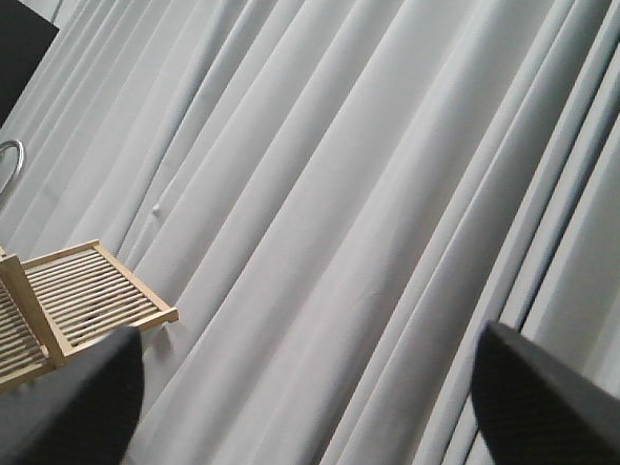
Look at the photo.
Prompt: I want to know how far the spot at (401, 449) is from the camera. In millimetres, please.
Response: 706

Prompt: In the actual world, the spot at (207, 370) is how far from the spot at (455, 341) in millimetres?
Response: 445

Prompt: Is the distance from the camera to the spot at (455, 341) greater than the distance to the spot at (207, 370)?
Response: no

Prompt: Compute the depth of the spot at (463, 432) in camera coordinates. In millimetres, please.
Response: 623

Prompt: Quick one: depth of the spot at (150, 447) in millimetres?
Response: 942

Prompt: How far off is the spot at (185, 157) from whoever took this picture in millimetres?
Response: 1214

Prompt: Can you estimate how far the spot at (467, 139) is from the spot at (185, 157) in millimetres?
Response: 696

